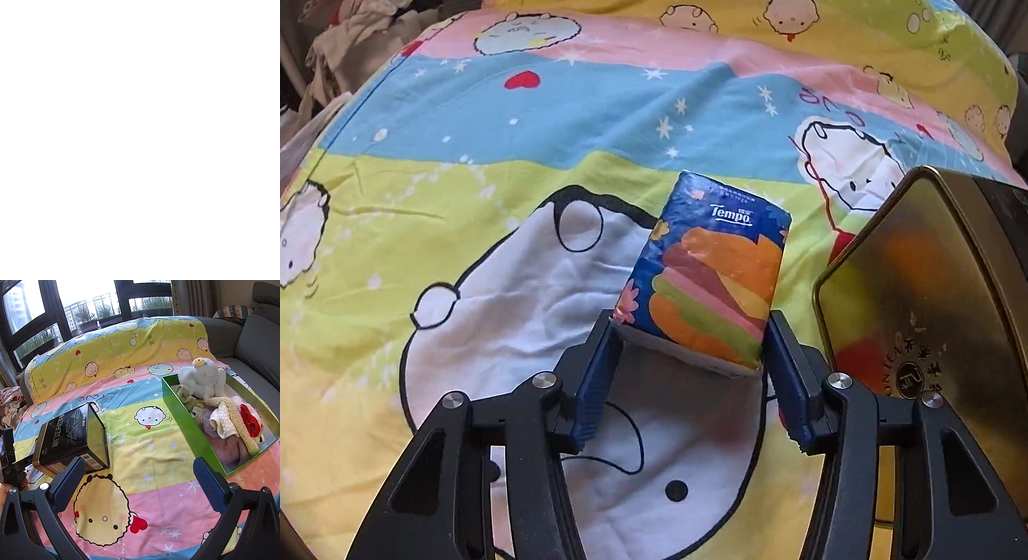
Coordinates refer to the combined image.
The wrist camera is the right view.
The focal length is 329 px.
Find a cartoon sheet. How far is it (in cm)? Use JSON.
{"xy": [600, 129], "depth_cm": 16.9}
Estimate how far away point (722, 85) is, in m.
0.226
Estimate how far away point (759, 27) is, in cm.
34.0
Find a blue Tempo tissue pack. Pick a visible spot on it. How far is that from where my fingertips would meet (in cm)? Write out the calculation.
Where the fingertips would meet: pixel (692, 318), depth: about 13.1 cm
Blue Tempo tissue pack: pixel (715, 276), depth: about 10.8 cm
Ahead = object depth - fingertip depth = 10.8 - 13.1 = -2.3 cm
Right of the fingertips: about 0.8 cm
Down from the fingertips: about -2.0 cm
Straight-line distance = sqrt(ahead^2 + right^2 + down^2) = sqrt((-2.3)^2 + 0.8^2 + (-2.0)^2) = 3.2 cm
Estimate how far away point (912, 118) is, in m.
0.314
